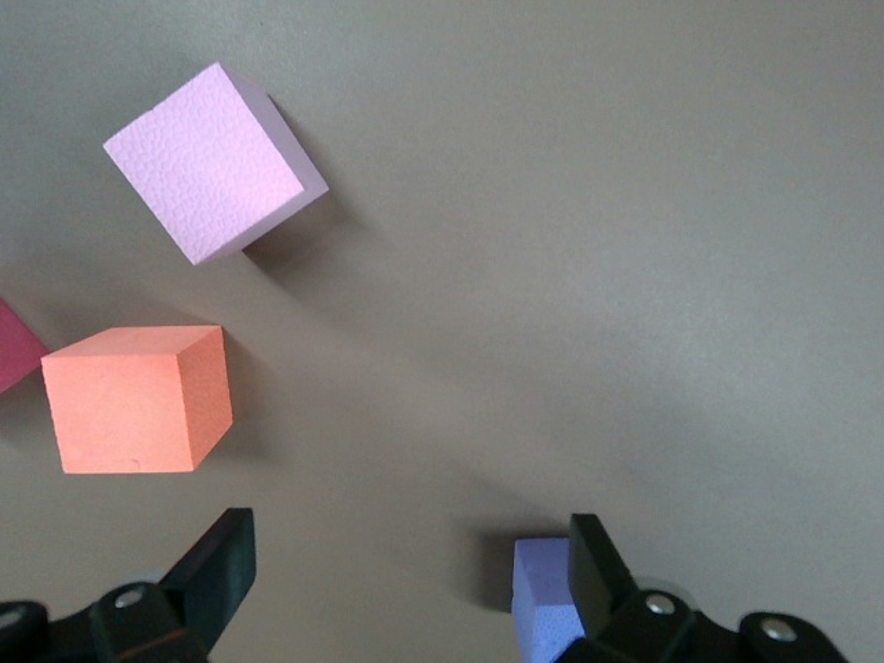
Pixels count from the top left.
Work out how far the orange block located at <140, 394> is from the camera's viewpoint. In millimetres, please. about 248mm
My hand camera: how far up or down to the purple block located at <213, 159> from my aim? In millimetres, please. up 131mm
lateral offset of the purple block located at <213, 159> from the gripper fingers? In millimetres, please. left 87mm
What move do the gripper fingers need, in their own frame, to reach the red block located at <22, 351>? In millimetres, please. left 219mm; up 44mm; forward 126mm
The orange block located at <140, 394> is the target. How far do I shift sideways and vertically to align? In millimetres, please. left 132mm; up 28mm
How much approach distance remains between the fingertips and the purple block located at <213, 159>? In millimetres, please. about 69mm
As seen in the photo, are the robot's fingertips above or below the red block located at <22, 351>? below
